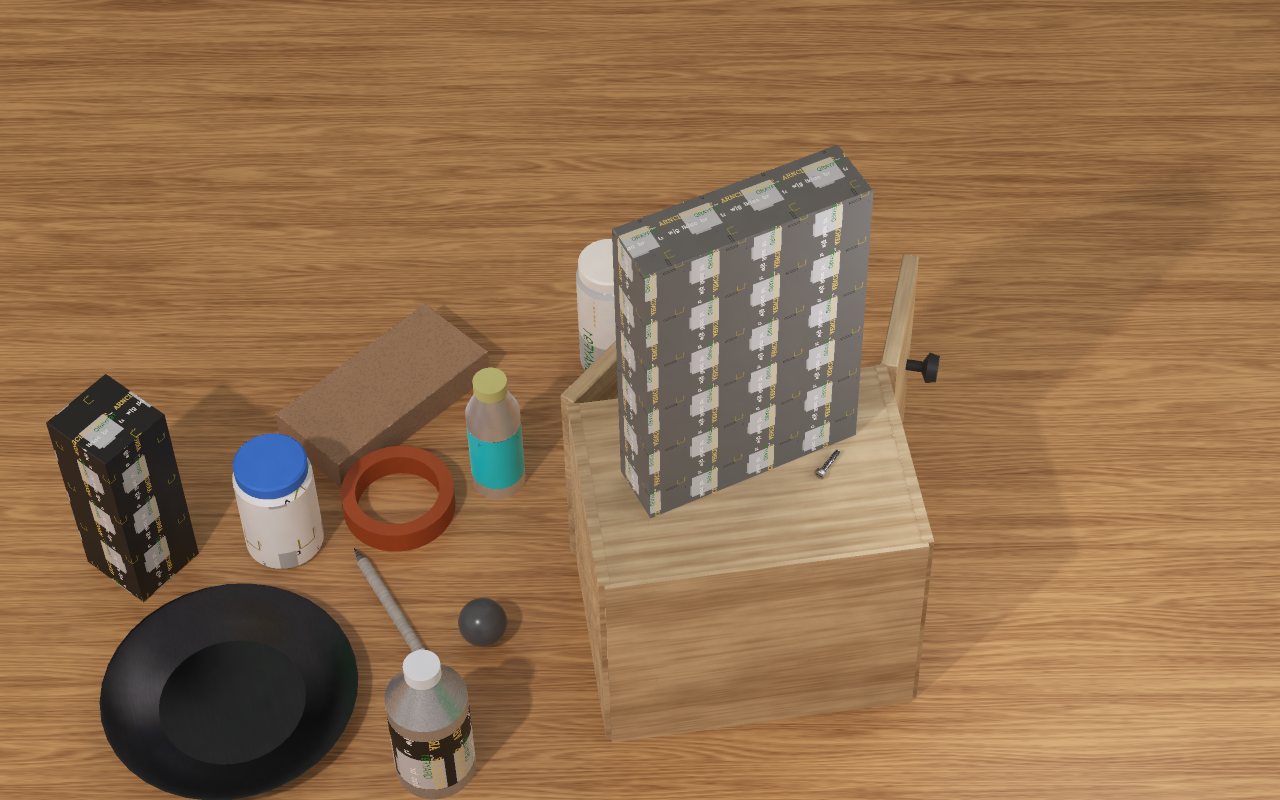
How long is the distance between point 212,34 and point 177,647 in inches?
31.00

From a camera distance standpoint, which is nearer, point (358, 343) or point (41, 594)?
point (41, 594)

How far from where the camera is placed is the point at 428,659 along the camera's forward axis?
6.970 feet

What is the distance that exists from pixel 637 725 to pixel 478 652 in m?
0.17

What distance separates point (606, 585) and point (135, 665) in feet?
1.53

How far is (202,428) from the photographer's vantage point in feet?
8.11

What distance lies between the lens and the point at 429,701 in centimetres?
212.8

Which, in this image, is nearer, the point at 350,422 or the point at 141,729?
the point at 141,729

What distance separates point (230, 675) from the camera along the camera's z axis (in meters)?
2.29

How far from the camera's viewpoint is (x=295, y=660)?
90.54 inches

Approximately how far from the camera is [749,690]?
2.22 m

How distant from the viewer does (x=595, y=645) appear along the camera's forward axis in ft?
7.31

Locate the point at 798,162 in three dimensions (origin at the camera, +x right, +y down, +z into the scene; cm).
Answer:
(11.7, -17.5, 196.4)

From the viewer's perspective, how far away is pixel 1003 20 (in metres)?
2.81

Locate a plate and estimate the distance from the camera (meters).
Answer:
(229, 691), 2.282 meters

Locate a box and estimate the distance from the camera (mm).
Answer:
(383, 392), 2449 mm

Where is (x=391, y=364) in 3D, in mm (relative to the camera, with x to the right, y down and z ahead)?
(-231, -33, 2470)

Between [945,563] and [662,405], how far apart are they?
0.45 meters

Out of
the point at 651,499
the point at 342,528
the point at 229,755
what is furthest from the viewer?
the point at 342,528
